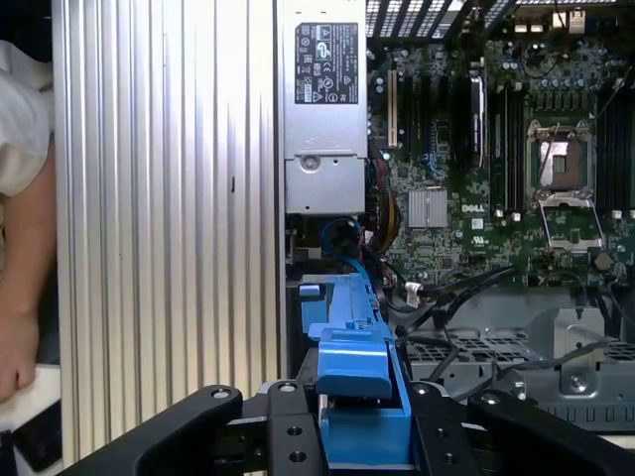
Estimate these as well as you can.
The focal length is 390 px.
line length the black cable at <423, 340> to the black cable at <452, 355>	54 millimeters
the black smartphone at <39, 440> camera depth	600 millimeters
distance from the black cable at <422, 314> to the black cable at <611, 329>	228 millimeters
